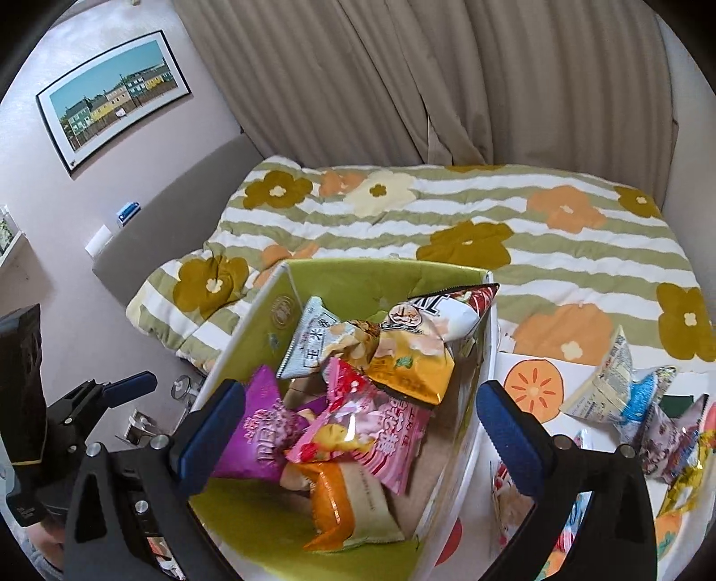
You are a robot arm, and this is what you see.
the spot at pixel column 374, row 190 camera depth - 973 mm
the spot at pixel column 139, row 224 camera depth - 826 mm
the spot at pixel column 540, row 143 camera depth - 811 mm
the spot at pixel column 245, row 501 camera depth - 230 mm
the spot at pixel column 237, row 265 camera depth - 866 mm
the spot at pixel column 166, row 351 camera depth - 1030 mm
